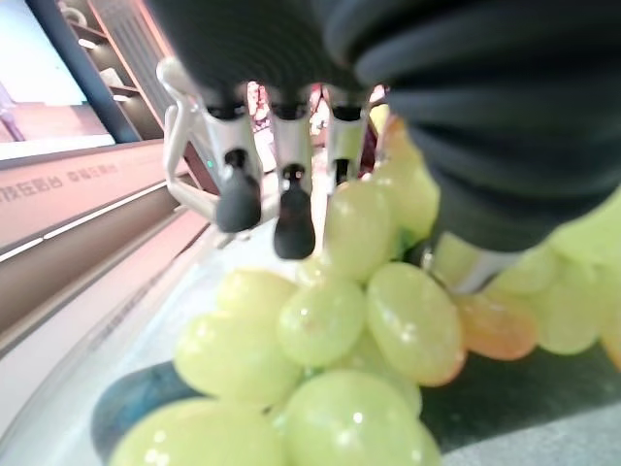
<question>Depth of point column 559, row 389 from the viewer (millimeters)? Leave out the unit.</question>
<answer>88</answer>
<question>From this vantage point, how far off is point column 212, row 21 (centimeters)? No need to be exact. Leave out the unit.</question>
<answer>6</answer>
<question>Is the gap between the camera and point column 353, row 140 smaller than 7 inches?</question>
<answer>Yes</answer>
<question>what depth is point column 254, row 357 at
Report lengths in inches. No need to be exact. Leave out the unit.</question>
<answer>4</answer>
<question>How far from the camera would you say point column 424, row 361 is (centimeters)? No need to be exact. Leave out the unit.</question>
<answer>8</answer>
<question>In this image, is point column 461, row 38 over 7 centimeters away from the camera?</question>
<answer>No</answer>
